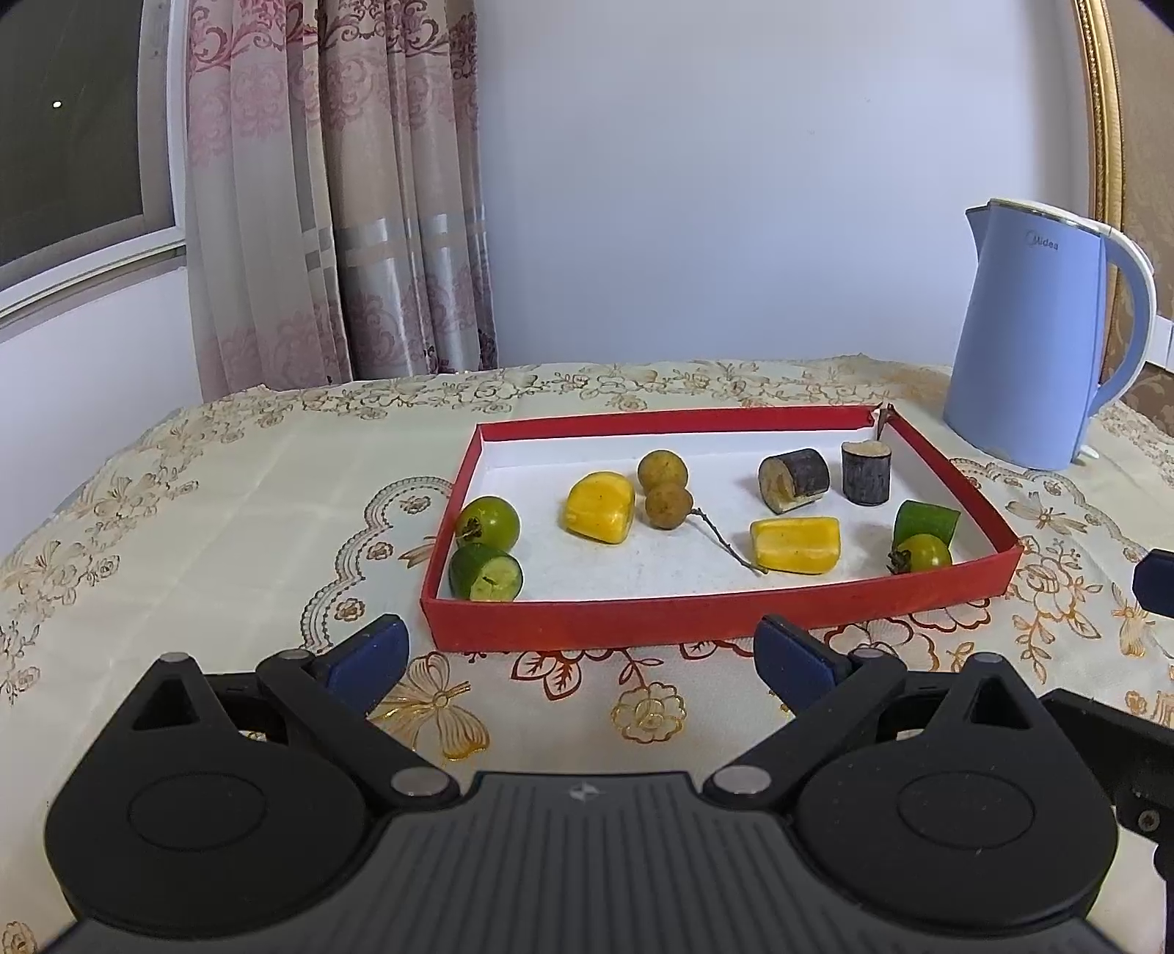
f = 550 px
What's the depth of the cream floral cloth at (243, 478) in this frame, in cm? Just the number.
40.3

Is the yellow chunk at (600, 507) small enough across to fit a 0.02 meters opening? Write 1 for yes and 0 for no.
0

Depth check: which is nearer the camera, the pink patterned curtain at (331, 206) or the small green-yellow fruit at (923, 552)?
small green-yellow fruit

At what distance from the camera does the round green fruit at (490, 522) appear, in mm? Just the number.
287

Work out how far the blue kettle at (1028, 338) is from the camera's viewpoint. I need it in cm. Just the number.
33.8

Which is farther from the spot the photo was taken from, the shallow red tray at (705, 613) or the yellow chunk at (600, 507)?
yellow chunk

